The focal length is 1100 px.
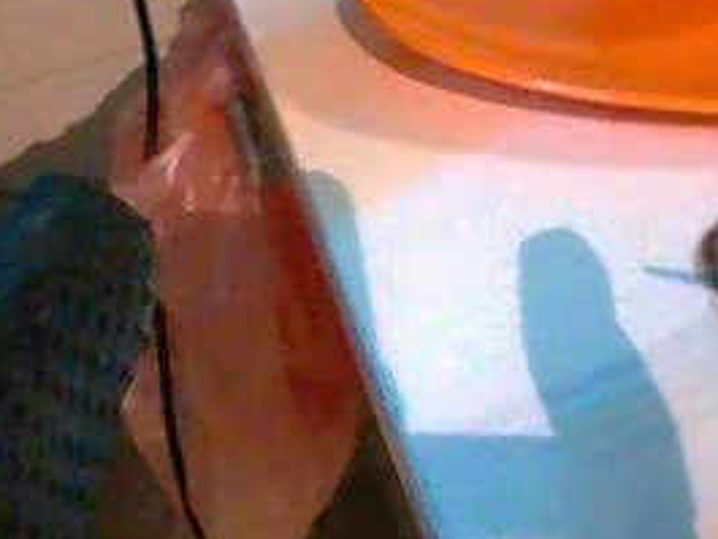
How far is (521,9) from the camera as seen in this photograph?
0.952 ft

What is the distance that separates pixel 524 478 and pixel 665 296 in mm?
49

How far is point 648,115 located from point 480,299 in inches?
2.70

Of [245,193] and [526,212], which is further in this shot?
[245,193]

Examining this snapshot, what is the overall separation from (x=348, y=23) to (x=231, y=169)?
0.177 meters

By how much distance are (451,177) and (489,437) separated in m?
0.078

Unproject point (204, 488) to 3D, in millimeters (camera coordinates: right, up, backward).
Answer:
(-80, -114, -602)

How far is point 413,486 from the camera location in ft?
0.627

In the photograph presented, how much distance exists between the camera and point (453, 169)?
254 mm

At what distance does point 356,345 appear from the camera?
221 millimetres

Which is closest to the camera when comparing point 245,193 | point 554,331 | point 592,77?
point 554,331

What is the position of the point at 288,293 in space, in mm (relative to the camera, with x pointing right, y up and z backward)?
(-31, -10, -502)

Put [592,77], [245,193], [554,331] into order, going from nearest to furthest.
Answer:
[554,331] < [592,77] < [245,193]

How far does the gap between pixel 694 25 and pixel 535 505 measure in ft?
0.486

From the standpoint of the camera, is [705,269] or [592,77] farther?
[592,77]

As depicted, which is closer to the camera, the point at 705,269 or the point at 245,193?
the point at 705,269

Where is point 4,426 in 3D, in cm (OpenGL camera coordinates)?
(-2.3, -1.0, -7.5)

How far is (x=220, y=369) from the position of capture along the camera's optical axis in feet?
1.680

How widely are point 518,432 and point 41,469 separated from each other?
0.405 ft

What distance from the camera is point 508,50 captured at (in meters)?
0.267

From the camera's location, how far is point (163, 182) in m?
0.502

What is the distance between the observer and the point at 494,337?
21.0 cm

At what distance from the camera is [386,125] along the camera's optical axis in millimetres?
274
